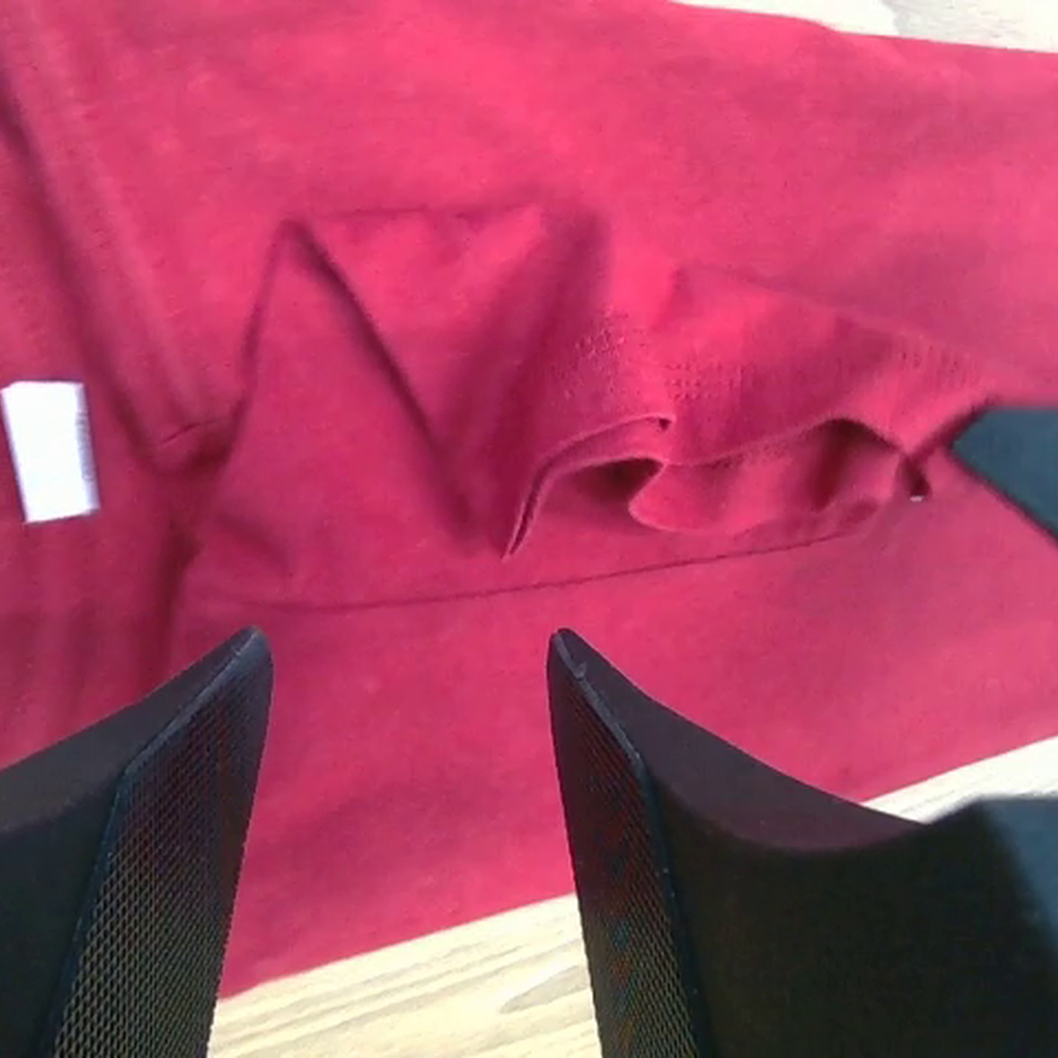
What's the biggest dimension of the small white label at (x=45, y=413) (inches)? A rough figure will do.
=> 1 inch
